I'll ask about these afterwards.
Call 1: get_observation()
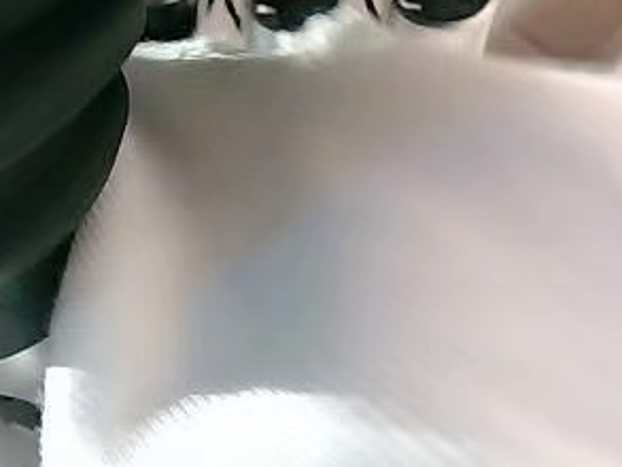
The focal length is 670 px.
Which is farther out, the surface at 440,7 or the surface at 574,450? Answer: the surface at 440,7
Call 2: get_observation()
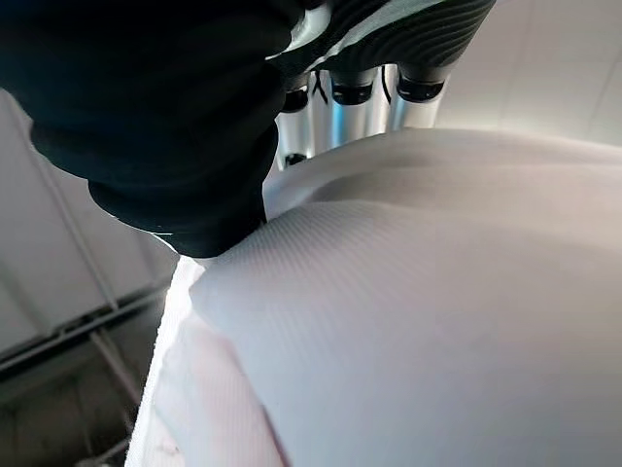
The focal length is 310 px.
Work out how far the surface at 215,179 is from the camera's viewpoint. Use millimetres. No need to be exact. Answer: approx. 64 millimetres
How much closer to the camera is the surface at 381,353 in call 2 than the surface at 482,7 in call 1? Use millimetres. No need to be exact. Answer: 57 millimetres
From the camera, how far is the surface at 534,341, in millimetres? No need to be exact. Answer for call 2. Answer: approx. 64 millimetres
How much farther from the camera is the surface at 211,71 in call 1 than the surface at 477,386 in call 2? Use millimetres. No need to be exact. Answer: 42 millimetres
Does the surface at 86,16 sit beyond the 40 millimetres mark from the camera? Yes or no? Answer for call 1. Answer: yes
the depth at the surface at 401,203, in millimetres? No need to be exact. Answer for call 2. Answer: approx. 90 millimetres
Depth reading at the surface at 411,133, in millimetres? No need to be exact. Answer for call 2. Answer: approx. 118 millimetres
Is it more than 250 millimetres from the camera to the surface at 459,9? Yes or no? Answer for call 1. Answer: no
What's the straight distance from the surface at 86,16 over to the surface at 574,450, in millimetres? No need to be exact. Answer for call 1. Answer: approx. 75 millimetres
